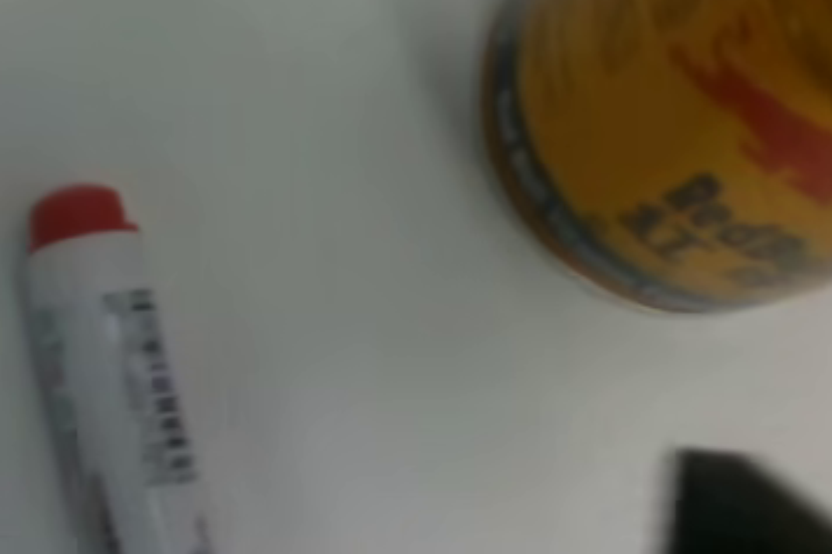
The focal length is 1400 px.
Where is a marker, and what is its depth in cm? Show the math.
Location: (94, 312)
Edge pixels: (69, 496), (197, 466)
Size in the image = sqrt((197 - 69)**2 + (496 - 466)**2) = 131 px
Physical size ~ 1.7 cm
Distance from the camera = focal length * physical size / size in the image = 1400 * 1.7 / 131 = 18.2 cm
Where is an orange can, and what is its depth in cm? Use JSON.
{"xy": [728, 94], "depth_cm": 15.8}
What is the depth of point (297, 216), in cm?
19.9
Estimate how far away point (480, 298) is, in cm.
20.3
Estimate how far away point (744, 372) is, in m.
0.212
